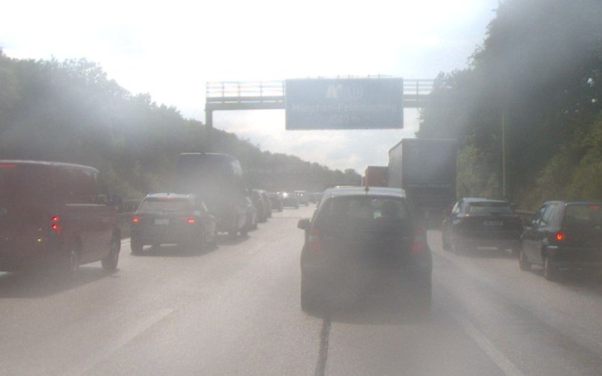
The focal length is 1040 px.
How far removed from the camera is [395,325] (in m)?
12.3

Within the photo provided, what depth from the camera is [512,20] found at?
70470 millimetres

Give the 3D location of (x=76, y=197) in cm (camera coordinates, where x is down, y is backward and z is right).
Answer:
(15, -1765, -374)

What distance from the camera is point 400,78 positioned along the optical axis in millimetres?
70436

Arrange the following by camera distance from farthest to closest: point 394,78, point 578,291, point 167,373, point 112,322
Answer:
point 394,78, point 578,291, point 112,322, point 167,373

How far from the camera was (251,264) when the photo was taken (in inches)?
883

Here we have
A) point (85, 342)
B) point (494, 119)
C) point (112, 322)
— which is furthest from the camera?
point (494, 119)

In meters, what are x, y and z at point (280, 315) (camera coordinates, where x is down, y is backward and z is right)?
(1.53, -13.17, -0.26)

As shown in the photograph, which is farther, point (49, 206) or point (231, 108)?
point (231, 108)

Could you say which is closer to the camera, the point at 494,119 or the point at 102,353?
the point at 102,353

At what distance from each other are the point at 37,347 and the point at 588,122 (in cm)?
6054

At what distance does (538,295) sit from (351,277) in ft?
13.1

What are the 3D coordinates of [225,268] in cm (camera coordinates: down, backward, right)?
(156, -2135, -154)

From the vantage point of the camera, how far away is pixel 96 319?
12700 mm

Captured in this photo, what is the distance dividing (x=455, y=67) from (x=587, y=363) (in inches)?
2419

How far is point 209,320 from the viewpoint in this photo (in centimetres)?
1260

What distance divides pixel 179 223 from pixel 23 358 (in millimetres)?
15786

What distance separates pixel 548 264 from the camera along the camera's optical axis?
1859 centimetres

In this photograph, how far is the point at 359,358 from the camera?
9623 millimetres

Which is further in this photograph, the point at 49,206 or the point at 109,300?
the point at 49,206

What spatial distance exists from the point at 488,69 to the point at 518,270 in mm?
59668

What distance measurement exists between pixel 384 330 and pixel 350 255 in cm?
178

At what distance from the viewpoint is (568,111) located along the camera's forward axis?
230 feet
